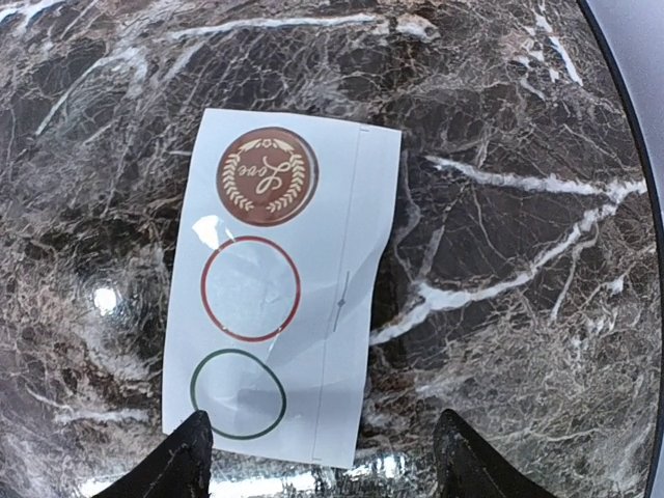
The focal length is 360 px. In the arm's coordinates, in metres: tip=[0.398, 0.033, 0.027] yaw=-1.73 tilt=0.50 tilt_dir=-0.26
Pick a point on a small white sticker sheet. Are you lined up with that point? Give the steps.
Small white sticker sheet: at (292, 192)
Where the gripper would land: (321, 412)
Gap right in the picture ≈ -0.008 m
Gap up in the picture ≈ 0.072 m
Picture right, in the arm's axes = (cos(yaw), sin(yaw)) = (cos(-1.73), sin(-1.73)) = (-0.159, -0.987)
Picture up, in the arm's axes = (-sin(yaw), cos(yaw)) = (0.987, -0.159)
Move = gap right × picture right + gap up × picture up = -0.008 × (-0.159, -0.987) + 0.072 × (0.987, -0.159) = (0.072, -0.004) m
Goal = tip + move = (0.398, 0.033) + (0.072, -0.004) = (0.470, 0.029) m
Length of the move = √(0.072² + (-0.004)²) = 0.072 m
Lined up (within 0.02 m)? 0.072 ≥ 0.02, so no
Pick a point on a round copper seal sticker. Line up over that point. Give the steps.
Round copper seal sticker: at (268, 168)
Where the gripper would land: (321, 412)
Gap right in the picture ≈ -0.016 m
Gap up in the picture ≈ 0.080 m
Picture right, in the arm's axes = (cos(yaw), sin(yaw)) = (cos(-1.73), sin(-1.73)) = (-0.159, -0.987)
Picture up, in the arm's axes = (-sin(yaw), cos(yaw)) = (0.987, -0.159)
Move = gap right × picture right + gap up × picture up = -0.016 × (-0.159, -0.987) + 0.080 × (0.987, -0.159) = (0.082, 0.003) m
Goal = tip + move = (0.398, 0.033) + (0.082, 0.003) = (0.480, 0.036) m
Length of the move = √(0.082² + 0.003²) = 0.082 m
Lined up already (within 0.02 m)? 0.082 ≥ 0.02, so no
